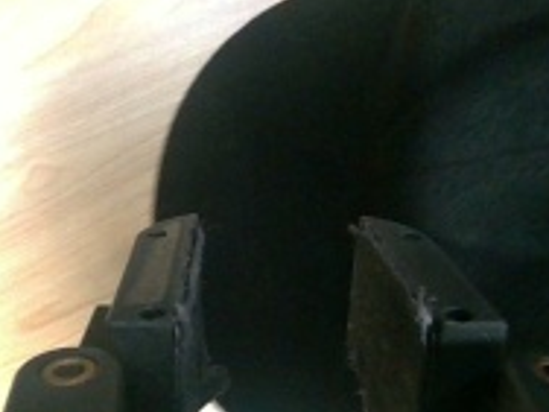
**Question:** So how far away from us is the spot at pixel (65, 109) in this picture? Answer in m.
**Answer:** Depth: 0.297 m.

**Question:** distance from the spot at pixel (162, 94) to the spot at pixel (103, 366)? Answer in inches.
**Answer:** The distance is about 9.9 in.

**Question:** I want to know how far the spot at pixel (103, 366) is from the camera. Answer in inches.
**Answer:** Maybe 2.9 in.

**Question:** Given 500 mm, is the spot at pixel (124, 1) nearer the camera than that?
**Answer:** Yes.

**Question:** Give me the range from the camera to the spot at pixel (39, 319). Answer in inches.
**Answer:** It's about 11.1 in away.

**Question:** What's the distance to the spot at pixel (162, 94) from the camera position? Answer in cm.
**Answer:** About 31.3 cm from the camera.

